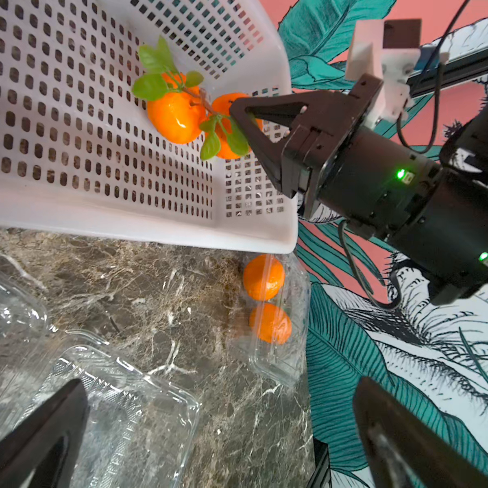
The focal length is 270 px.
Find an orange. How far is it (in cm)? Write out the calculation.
Position in the image: (264, 271)
Opposite edges: (247, 291), (281, 264)
Apparent size = sqrt((281 - 247)^2 + (291 - 264)^2) = 43 px
True size: about 6.1 cm
Distance = focal length * true size / apparent size = 270 * 6.1 / 43 = 38.3 cm
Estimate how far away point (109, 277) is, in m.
0.251
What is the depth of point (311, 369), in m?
0.672
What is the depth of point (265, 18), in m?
0.324
